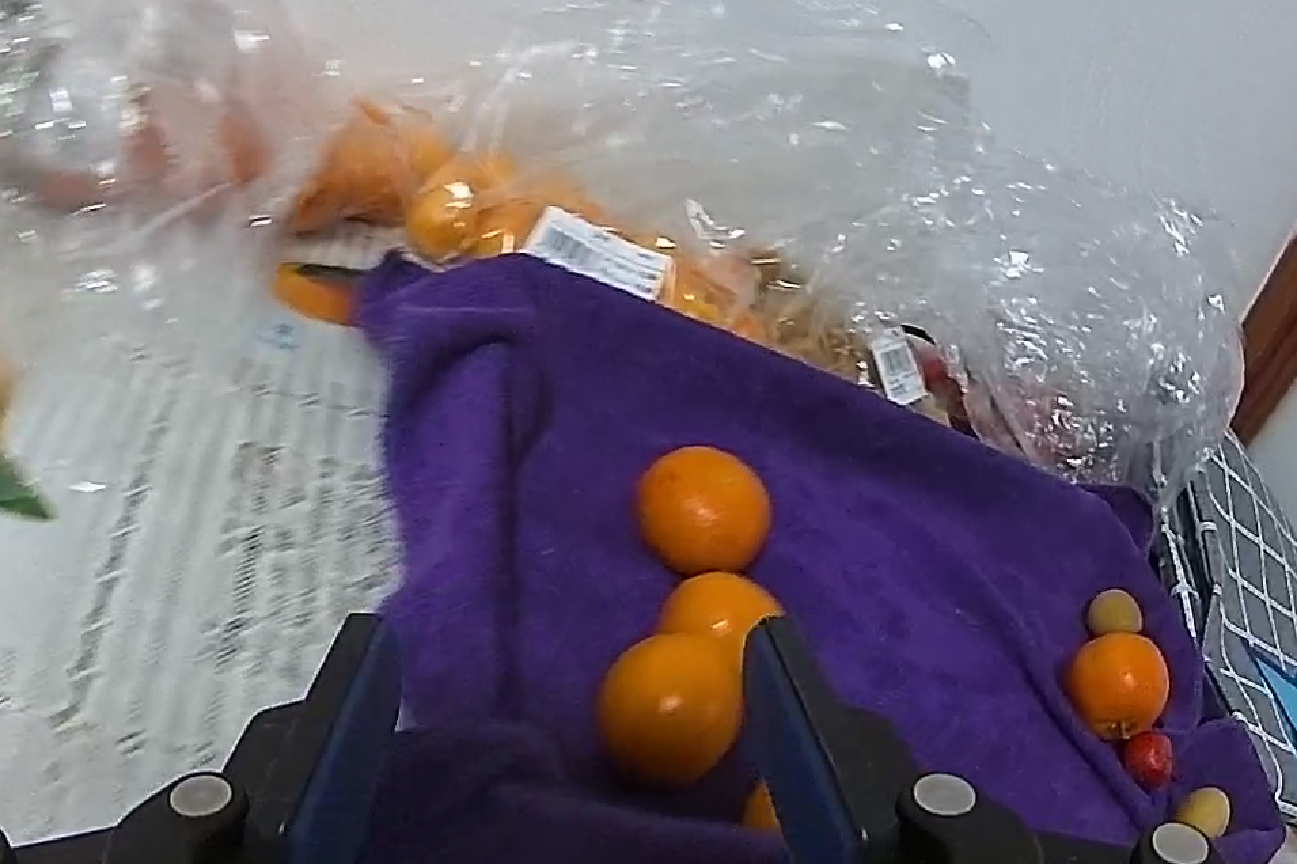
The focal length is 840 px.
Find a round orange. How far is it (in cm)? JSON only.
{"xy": [702, 506], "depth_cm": 23.5}
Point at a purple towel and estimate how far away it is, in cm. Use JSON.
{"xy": [936, 572], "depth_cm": 30.7}
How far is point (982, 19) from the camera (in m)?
0.413
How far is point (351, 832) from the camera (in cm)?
8.4
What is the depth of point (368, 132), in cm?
34.1
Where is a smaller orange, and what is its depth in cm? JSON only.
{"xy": [1117, 682], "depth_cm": 24.9}
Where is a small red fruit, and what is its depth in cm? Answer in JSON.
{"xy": [1146, 757], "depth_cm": 24.1}
